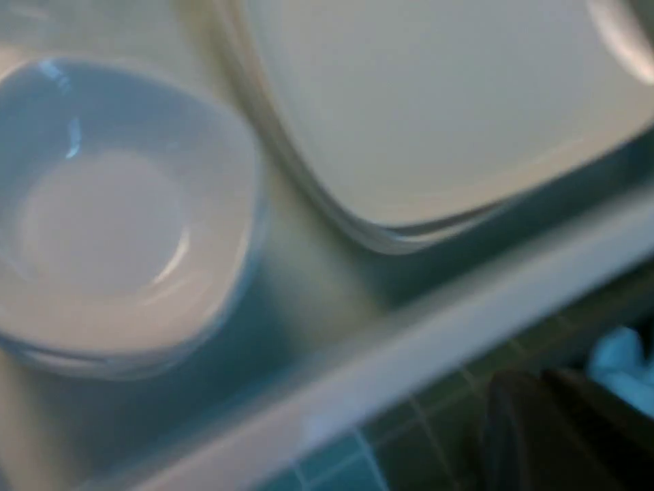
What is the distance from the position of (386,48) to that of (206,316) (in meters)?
0.20

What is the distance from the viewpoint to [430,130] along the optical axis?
0.35 meters

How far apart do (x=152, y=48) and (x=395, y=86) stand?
0.470 ft

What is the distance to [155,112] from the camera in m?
0.27

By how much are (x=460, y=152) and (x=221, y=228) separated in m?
0.15

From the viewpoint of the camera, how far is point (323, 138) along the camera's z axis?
0.34m

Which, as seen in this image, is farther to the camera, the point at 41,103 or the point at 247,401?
the point at 247,401

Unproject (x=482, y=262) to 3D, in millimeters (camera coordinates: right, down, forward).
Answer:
(97, 11, 390)

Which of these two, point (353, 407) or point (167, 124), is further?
point (167, 124)

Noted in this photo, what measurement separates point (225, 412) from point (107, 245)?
0.367 feet

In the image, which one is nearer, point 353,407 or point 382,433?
point 353,407

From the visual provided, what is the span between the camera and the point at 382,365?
205 millimetres

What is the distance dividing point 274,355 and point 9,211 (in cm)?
15.3

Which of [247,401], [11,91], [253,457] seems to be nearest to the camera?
[253,457]

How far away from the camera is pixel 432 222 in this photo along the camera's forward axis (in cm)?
32.6

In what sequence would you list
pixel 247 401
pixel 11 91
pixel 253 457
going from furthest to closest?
1. pixel 247 401
2. pixel 11 91
3. pixel 253 457

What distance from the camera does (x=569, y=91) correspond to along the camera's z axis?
1.243ft

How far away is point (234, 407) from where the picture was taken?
1.064ft

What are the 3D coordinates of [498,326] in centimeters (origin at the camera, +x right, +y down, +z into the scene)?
(6.0, 2.8, 21.6)

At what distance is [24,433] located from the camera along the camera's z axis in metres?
0.30

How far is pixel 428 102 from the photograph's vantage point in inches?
14.19

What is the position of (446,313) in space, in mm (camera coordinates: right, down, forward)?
(42, 24, 216)

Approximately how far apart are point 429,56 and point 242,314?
0.610ft
